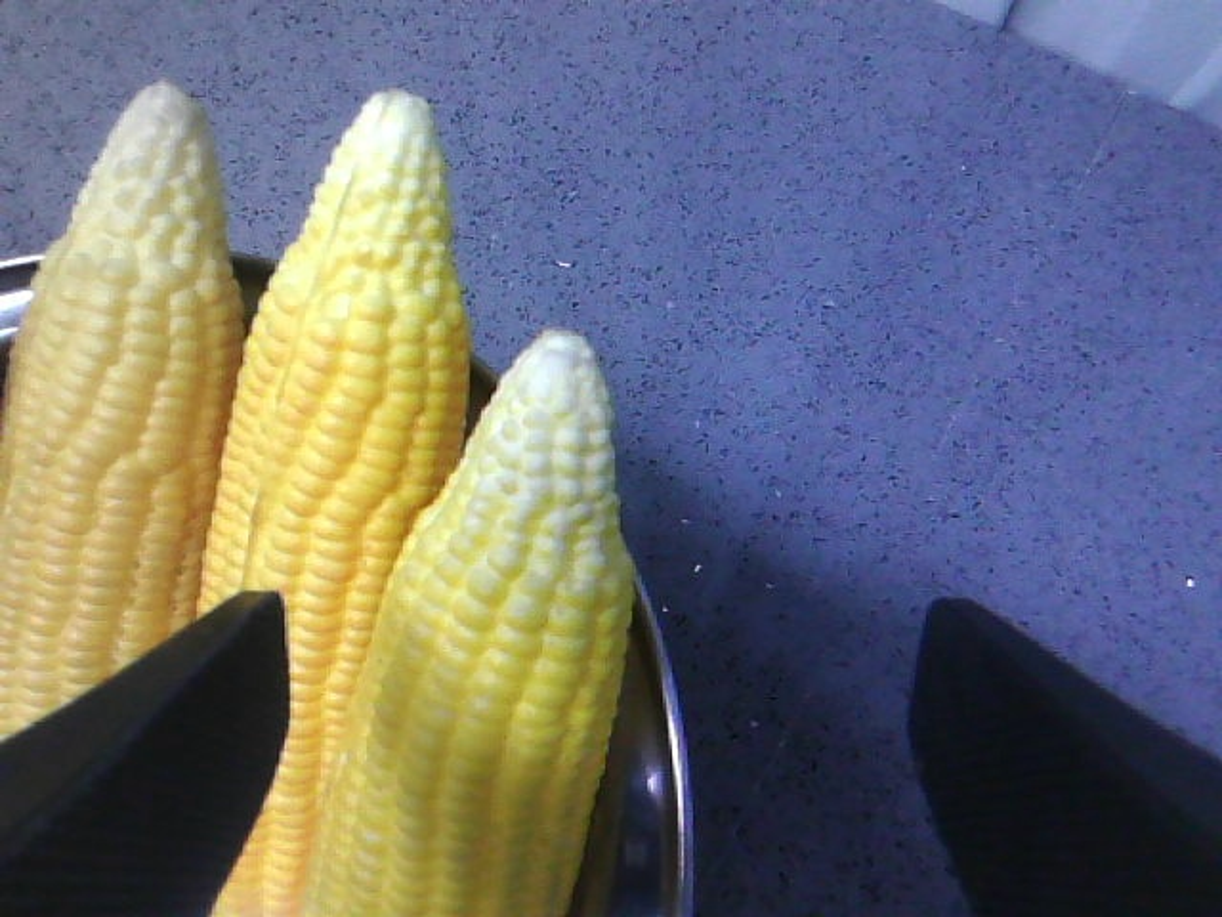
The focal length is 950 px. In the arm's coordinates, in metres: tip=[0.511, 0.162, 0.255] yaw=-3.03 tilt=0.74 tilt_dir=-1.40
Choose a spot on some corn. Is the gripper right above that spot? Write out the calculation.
Corn: pixel (461, 797)
Spot straight below the gripper: (619, 698)
Gap right in the picture ≈ -0.026 m
Gap up in the picture ≈ -0.016 m
Picture right, in the arm's axes = (cos(yaw), sin(yaw)) = (cos(-3.03), sin(-3.03)) = (-0.994, -0.111)
Picture up, in the arm's axes = (-sin(yaw), cos(yaw)) = (0.111, -0.994)
Move = gap right * picture right + gap up * picture up = -0.026 * (-0.994, -0.111) + (-0.016) * (0.111, -0.994) = (0.024, 0.019) m
Target = tip + move = (0.511, 0.162) + (0.024, 0.019) = (0.535, 0.181) m
Distance to move = sqrt(0.024^2 + 0.019^2) = 0.031 m
Lined up (within 0.02 m)? 0.031 >= 0.02, so no
